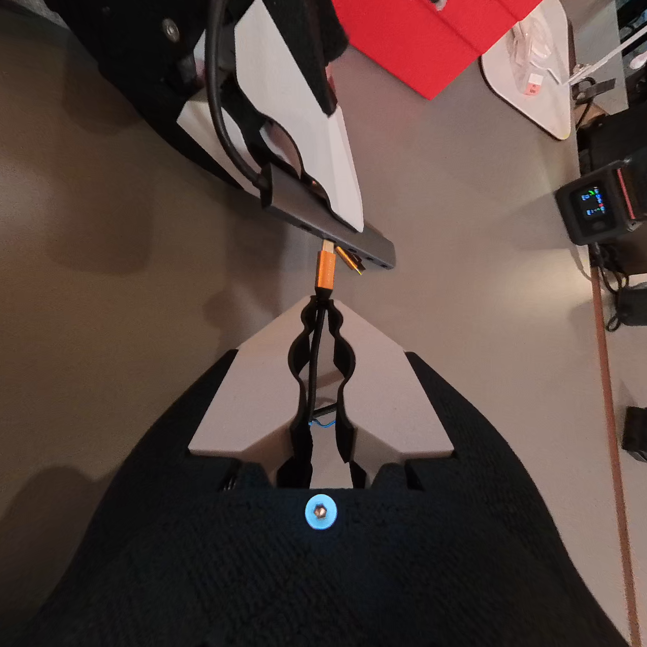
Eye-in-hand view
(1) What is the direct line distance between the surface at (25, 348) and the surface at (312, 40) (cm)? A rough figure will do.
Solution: 18
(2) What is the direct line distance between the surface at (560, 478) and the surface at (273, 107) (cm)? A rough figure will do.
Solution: 39
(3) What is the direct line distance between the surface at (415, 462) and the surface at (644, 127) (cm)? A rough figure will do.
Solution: 64
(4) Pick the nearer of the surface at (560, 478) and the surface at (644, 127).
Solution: surface at (560, 478)
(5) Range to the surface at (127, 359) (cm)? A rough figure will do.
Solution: 14
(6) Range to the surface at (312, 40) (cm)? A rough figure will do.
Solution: 10
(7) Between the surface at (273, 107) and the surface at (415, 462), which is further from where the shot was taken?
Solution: surface at (273, 107)
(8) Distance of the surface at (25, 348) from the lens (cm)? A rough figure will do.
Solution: 12
